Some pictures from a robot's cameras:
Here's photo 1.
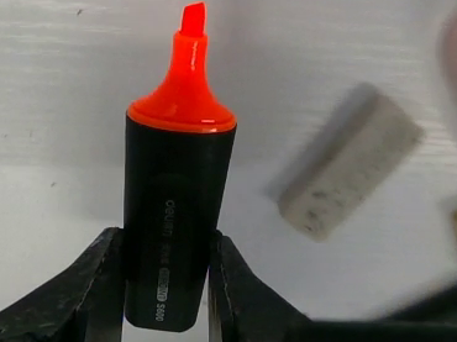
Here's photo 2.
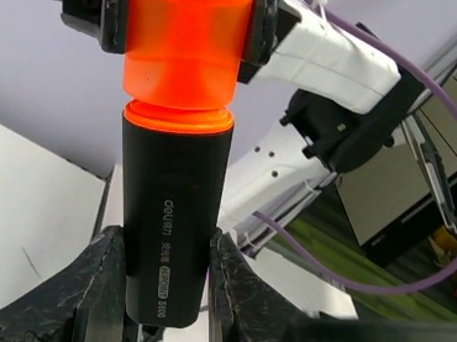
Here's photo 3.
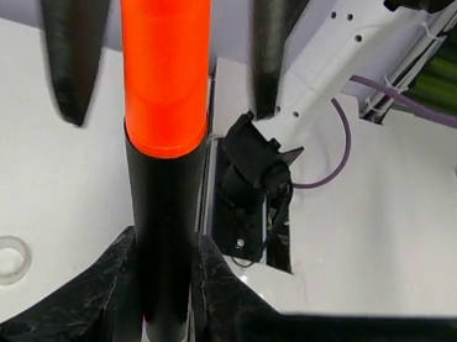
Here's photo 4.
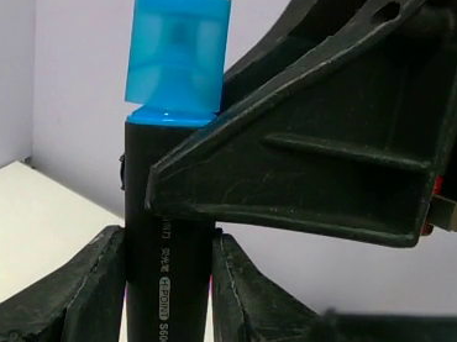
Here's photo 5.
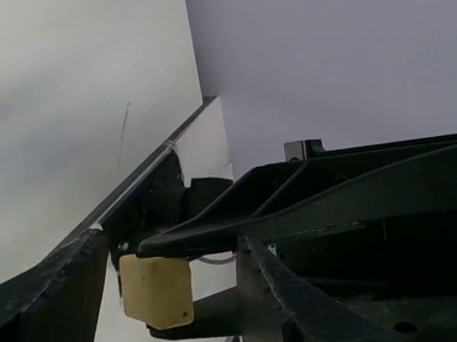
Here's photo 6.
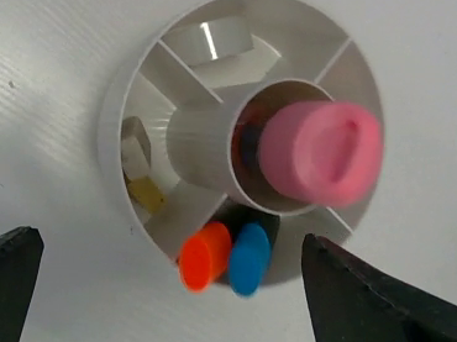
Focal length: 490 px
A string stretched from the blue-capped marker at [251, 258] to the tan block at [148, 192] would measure 8.0cm.
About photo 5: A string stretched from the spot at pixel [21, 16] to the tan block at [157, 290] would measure 38.6cm.
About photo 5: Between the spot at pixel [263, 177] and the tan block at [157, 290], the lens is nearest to the tan block at [157, 290].
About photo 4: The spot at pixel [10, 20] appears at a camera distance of 75.0cm.
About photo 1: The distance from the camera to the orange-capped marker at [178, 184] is 12.2cm.
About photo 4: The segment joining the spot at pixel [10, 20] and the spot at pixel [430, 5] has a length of 75.6cm.
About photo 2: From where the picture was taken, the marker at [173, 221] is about 13.0cm away.
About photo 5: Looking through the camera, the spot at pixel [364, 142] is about 82.1cm away.
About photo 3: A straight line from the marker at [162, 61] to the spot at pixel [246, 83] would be 77.8cm long.
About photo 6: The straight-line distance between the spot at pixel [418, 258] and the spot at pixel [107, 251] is 26.0cm.
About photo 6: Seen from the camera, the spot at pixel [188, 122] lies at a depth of 26.1cm.
